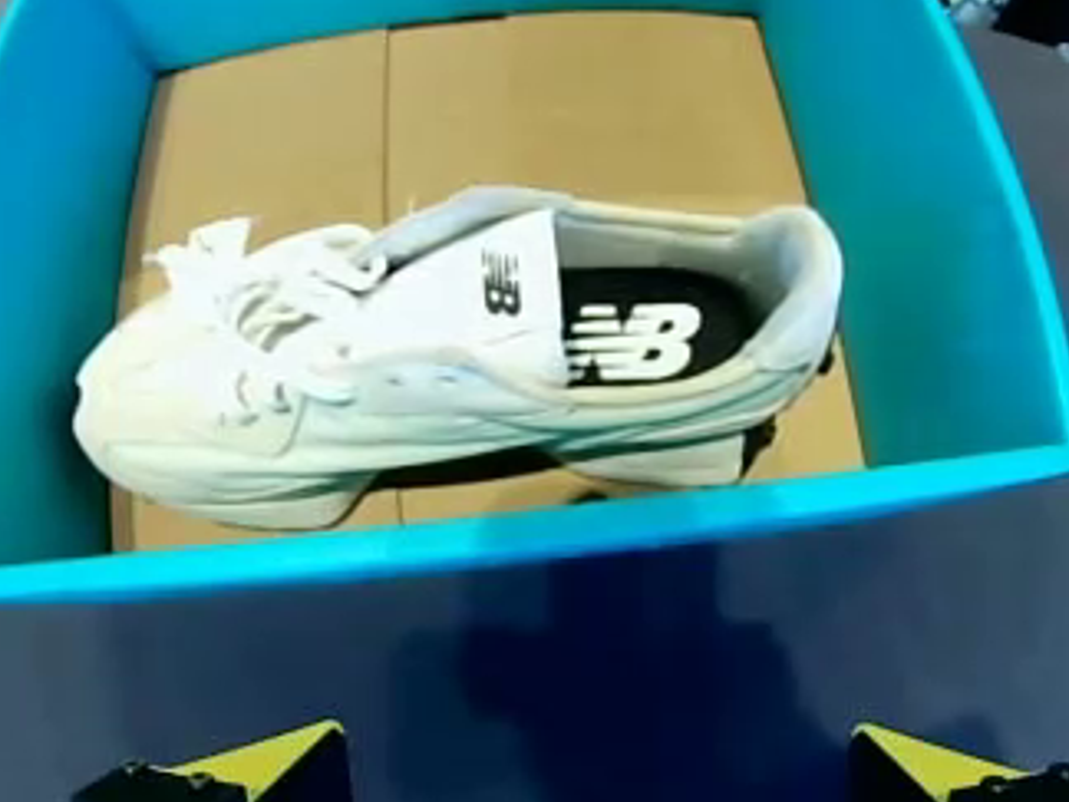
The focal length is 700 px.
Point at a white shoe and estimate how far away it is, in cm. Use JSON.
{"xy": [602, 334], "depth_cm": 25.4}
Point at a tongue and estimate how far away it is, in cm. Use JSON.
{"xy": [483, 298], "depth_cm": 18.6}
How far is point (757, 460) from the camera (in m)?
0.303
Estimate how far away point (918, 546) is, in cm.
31.0
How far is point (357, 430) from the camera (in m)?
0.199
